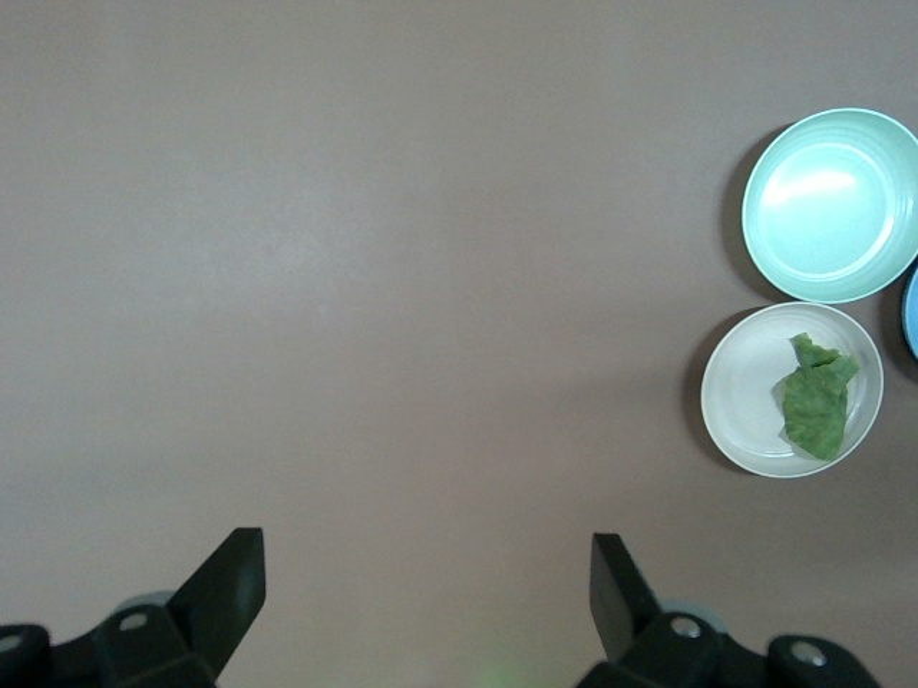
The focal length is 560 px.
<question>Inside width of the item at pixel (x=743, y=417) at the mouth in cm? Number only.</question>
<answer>19</answer>
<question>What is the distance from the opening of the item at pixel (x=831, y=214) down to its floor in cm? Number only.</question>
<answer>2</answer>
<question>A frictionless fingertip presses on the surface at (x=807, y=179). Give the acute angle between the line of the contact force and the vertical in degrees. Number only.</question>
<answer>2</answer>
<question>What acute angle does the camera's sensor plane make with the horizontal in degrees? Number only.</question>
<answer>8</answer>
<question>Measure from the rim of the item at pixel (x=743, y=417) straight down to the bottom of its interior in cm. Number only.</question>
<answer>2</answer>
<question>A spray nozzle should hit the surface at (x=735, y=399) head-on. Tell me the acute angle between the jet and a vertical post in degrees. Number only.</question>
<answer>4</answer>
